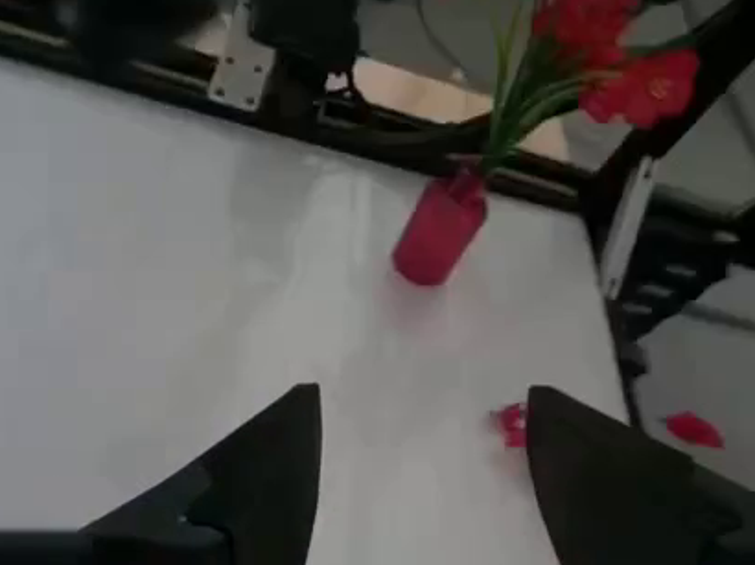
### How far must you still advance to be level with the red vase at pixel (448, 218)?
408 mm.

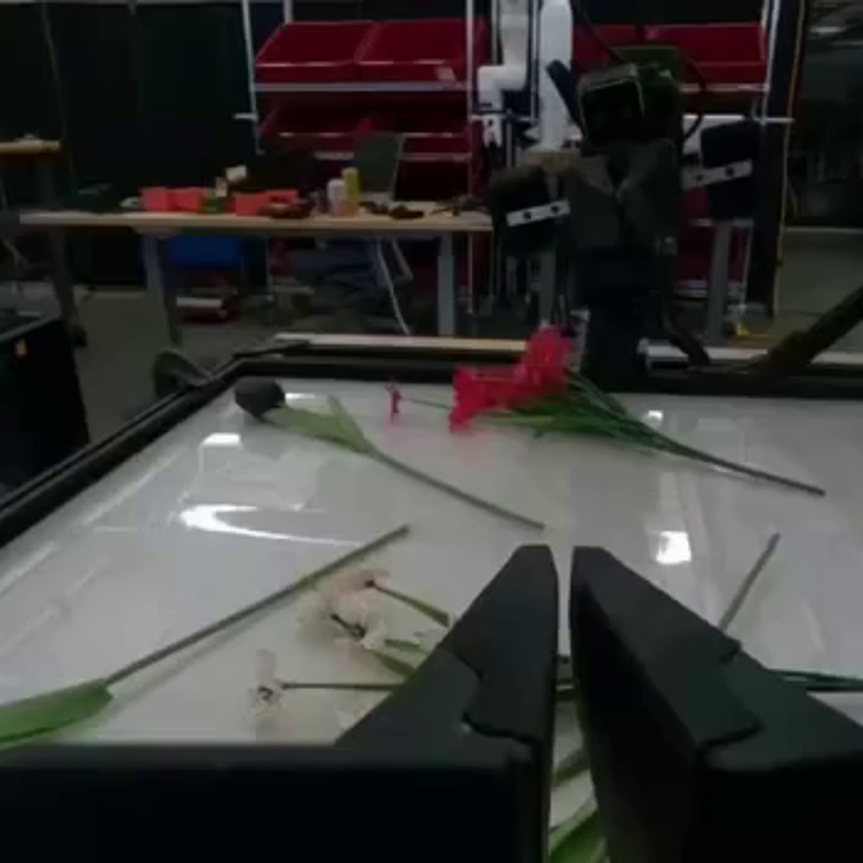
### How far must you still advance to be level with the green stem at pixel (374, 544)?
329 mm.

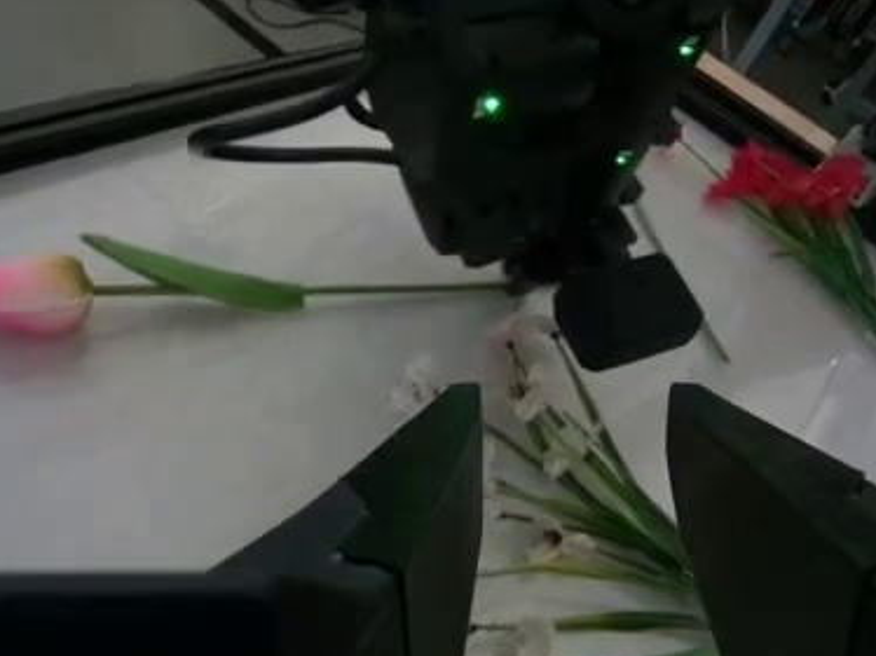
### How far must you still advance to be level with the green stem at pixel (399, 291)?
283 mm.

